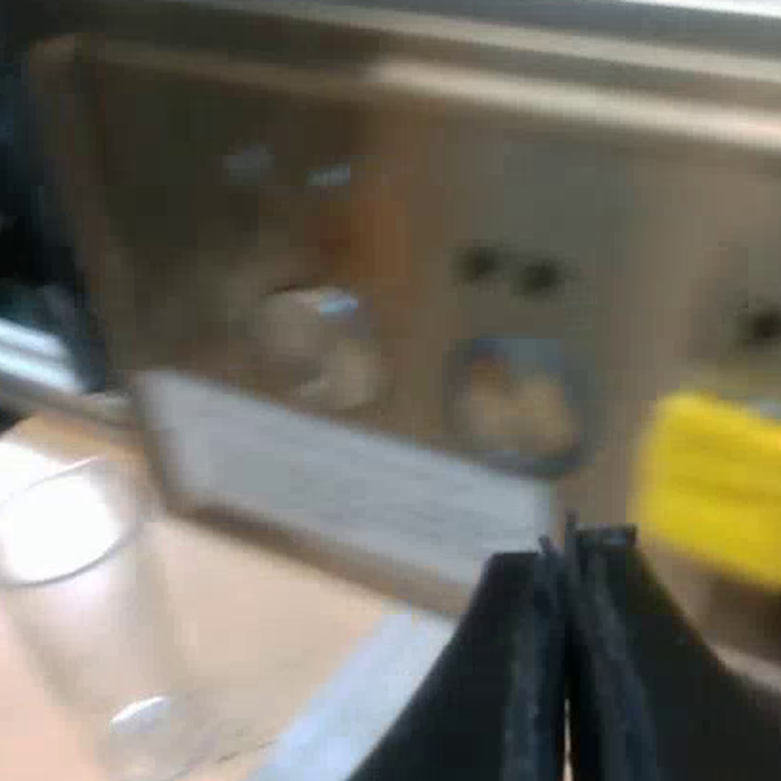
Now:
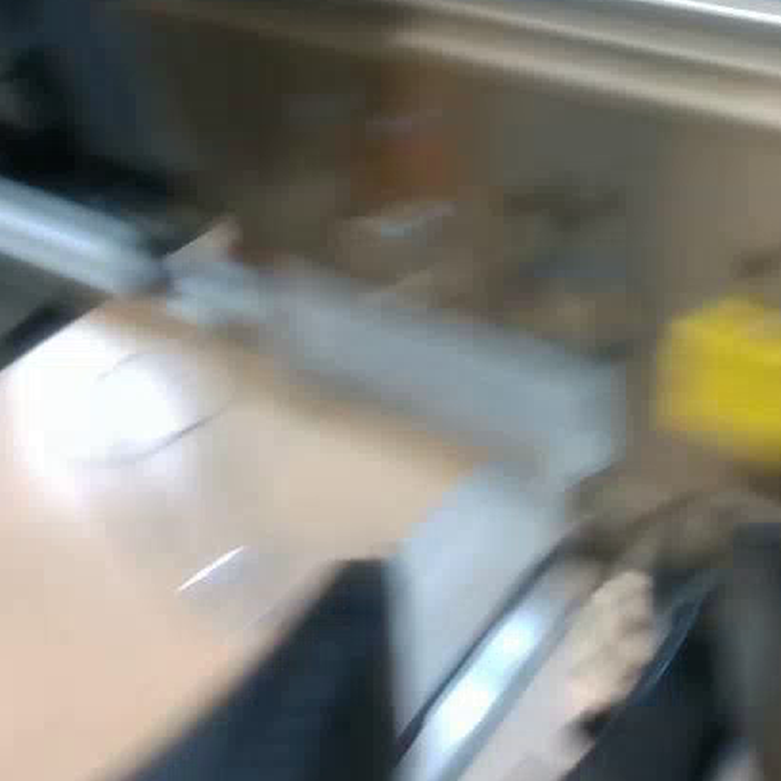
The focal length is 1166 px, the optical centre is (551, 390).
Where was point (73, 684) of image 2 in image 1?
out of view
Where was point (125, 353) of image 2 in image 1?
[51, 465]
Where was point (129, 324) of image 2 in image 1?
[55, 434]
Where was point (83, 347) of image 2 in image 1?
[6, 462]
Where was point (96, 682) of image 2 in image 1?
out of view
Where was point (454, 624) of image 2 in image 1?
hidden
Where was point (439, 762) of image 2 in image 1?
out of view
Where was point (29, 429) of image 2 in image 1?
out of view
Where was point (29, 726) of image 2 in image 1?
out of view
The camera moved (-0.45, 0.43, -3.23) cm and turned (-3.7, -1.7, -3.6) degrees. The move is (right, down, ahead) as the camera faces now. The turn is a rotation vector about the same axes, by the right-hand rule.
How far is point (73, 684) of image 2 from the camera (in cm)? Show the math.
Same point in image 1: out of view, so can't triangulate
Estimated depth ≈ 45.8 cm
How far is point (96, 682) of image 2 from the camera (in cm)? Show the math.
Same point in image 1: out of view, so can't triangulate
Estimated depth ≈ 45.9 cm
